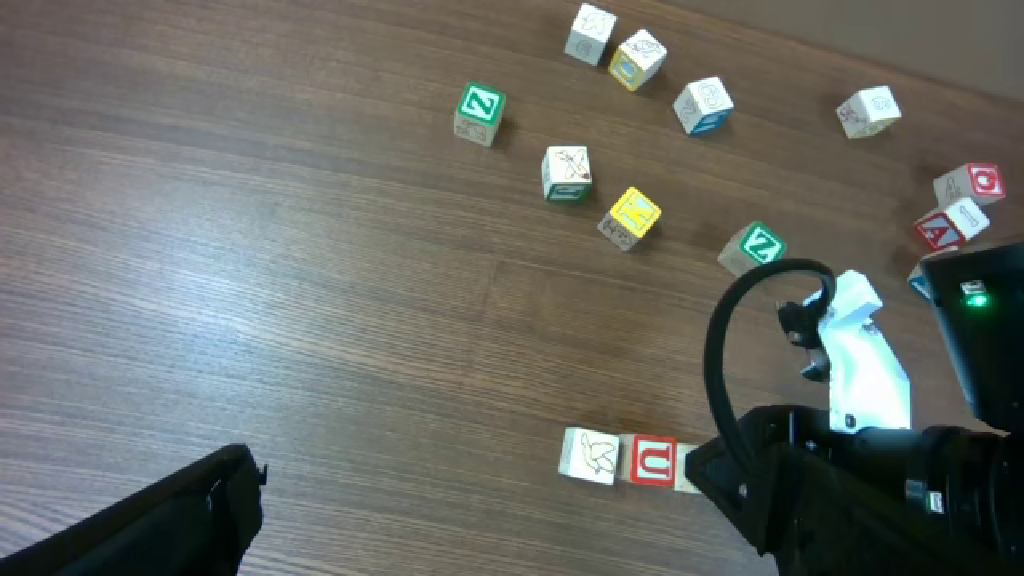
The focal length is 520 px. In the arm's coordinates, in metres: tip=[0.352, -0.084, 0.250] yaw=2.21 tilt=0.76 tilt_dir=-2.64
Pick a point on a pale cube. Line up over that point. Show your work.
Pale cube: pixel (584, 31)
Spot straight below the gripper: (458, 455)
Error right in the picture ≈ 0.086 m
Error up in the picture ≈ 0.326 m
Picture right, in the arm's axes = (cos(yaw), sin(yaw)) = (cos(2.21), sin(2.21)) = (-0.597, 0.803)
Picture up, in the arm's axes = (-sin(yaw), cos(yaw)) = (-0.803, -0.597)
Move = error right * picture right + error up * picture up = 0.086 * (-0.597, 0.803) + 0.326 * (-0.803, -0.597) = (-0.313, -0.126) m
New position = tip + move = (0.352, -0.084) + (-0.313, -0.126) = (0.039, -0.210) m
Length of the move = sqrt((-0.313)^2 + (-0.126)^2) = 0.337 m
Lined up already (within 0.02 m)? 0.337 >= 0.02, so no
